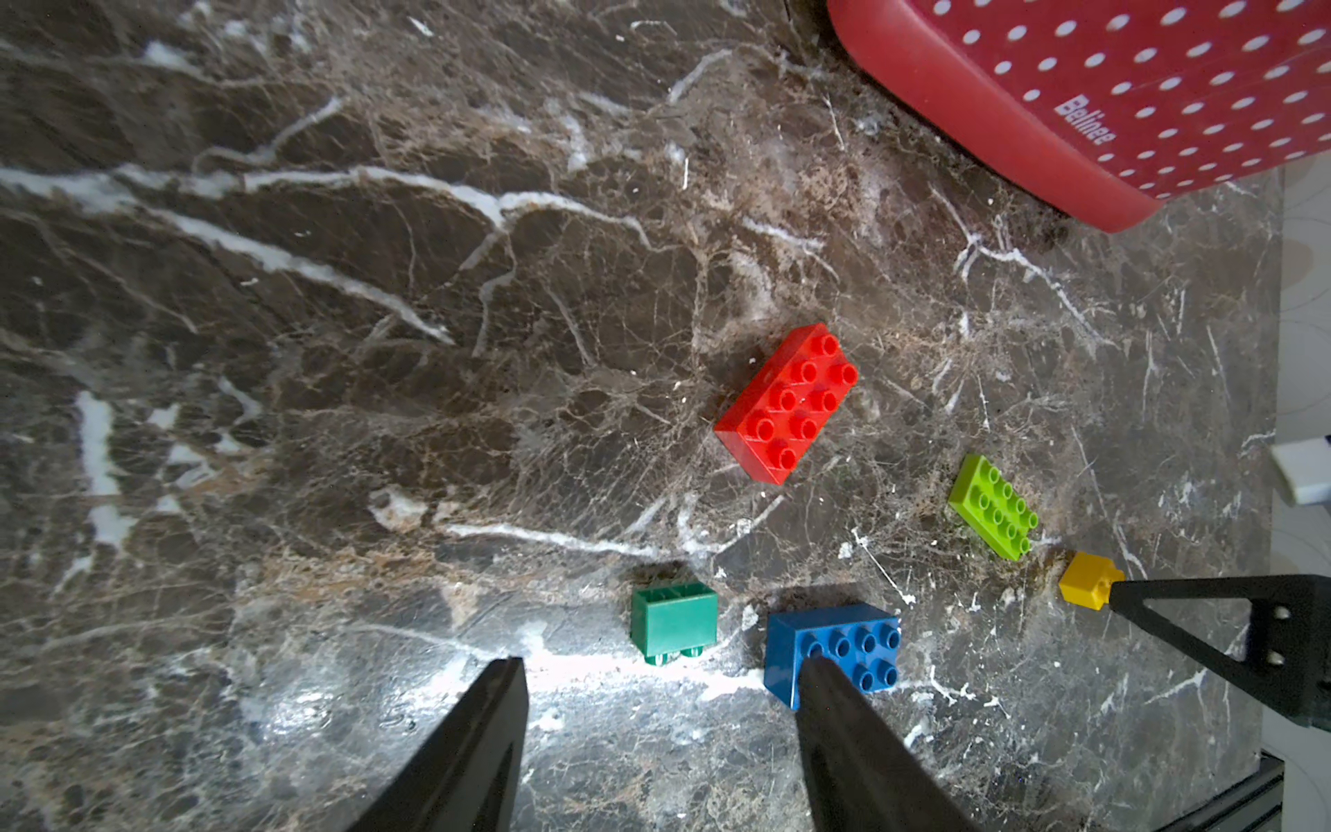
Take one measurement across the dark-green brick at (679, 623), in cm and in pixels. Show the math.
True span: about 3.5 cm
Edges: (630, 630), (717, 618)
Apparent span = sqrt((717 - 630)^2 + (630 - 618)^2) = 88 px
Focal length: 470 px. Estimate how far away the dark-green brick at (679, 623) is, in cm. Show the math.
Distance = focal length * true span / apparent span = 470 * 3.5 / 88 = 18.7 cm
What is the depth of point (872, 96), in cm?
24.4
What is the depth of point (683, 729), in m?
0.20
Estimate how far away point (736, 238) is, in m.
0.21
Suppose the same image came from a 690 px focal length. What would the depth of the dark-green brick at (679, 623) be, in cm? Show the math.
Distance = focal length * true span / apparent span = 690 * 3.5 / 88 = 27.4 cm
